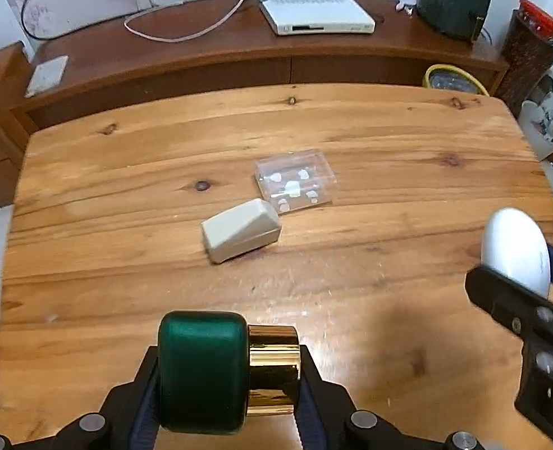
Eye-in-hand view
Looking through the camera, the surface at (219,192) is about 30.6 centimeters away.
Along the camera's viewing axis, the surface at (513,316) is 10.8 centimeters out.
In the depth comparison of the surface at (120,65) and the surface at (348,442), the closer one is the surface at (348,442).
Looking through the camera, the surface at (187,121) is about 34.7 centimeters away.
